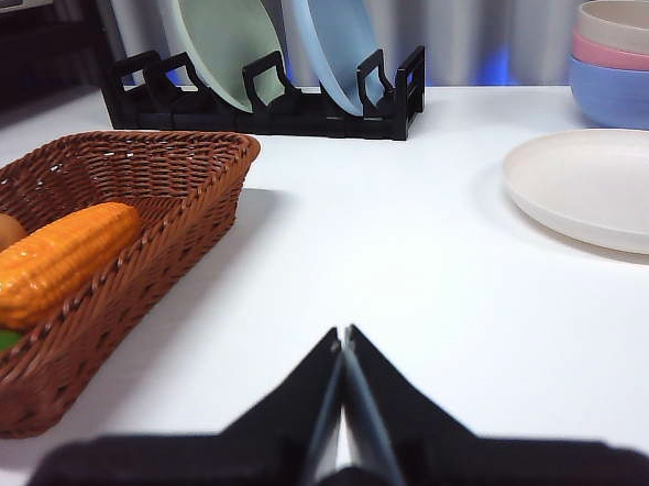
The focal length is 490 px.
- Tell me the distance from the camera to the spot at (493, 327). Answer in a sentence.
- The z-distance from the camera to the spot at (493, 327) is 289 millimeters.
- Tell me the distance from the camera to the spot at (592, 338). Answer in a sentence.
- The z-distance from the camera to the spot at (592, 338) is 274 millimeters.
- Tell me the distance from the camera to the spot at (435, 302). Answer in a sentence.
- The z-distance from the camera to the spot at (435, 302) is 314 millimeters.
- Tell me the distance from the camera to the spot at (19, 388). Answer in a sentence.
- The z-distance from the camera to the spot at (19, 388) is 216 millimeters.
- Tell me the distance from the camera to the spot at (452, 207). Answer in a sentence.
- The z-distance from the camera to the spot at (452, 207) is 422 millimeters.
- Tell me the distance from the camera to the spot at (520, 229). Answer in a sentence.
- The z-distance from the camera to the spot at (520, 229) is 380 millimeters.
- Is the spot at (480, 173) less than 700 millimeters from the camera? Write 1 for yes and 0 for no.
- 1
